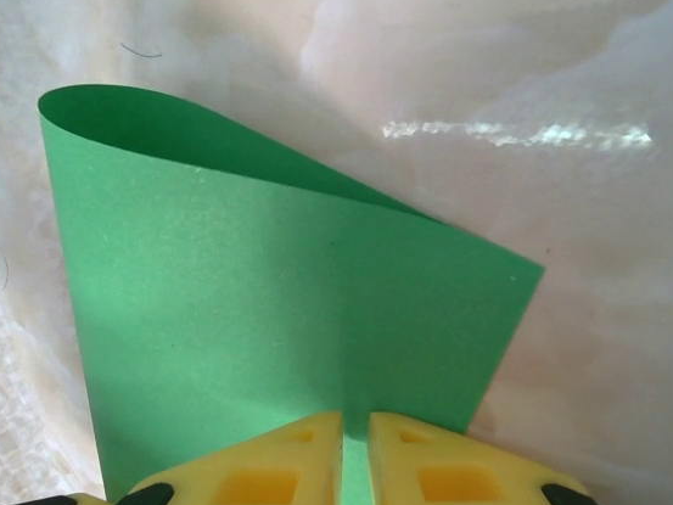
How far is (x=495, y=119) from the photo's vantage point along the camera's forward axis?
0.060 m

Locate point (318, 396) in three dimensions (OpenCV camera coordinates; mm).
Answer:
(-3, 27, 91)

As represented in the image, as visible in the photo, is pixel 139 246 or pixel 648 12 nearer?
pixel 648 12

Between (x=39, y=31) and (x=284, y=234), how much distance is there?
90mm

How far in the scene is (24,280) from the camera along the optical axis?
7.13 inches

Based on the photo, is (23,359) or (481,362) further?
(23,359)

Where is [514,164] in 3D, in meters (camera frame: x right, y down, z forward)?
(0.023, -0.011, 0.060)

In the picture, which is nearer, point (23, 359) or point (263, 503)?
point (263, 503)

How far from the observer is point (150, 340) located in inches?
4.13

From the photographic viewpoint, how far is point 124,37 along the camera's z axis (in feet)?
0.328

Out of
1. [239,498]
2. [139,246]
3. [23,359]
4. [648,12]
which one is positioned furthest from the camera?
[23,359]

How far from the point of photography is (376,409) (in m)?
0.085

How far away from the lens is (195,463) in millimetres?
70

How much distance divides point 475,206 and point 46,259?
0.151m

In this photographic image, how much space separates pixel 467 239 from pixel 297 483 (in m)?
0.041

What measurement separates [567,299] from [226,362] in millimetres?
67

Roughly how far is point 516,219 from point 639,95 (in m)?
0.020

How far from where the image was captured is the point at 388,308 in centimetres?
7.7

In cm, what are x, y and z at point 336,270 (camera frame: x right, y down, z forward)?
(0.0, 0.3, 8.0)

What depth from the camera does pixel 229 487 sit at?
0.225 ft

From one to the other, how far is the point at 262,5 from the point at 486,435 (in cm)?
7.7

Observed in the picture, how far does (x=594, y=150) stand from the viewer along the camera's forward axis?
0.054 meters

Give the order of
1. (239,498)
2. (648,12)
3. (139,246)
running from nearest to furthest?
(648,12)
(239,498)
(139,246)
